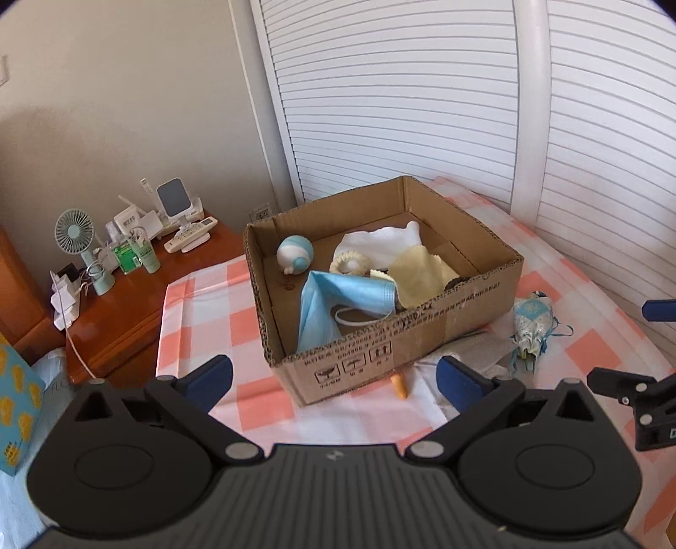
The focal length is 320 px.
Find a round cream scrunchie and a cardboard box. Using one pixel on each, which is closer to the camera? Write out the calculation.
Round cream scrunchie: at (355, 264), depth ≈ 36.7 cm
Cardboard box: at (317, 374), depth ≈ 24.5 cm
Depths: 24.5 < 36.7
Closer: cardboard box
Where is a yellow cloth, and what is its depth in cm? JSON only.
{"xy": [421, 275], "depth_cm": 33.6}
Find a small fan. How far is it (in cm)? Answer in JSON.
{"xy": [74, 231], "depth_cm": 50.1}
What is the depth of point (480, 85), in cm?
39.9
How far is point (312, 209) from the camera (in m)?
0.425
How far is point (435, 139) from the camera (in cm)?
53.9
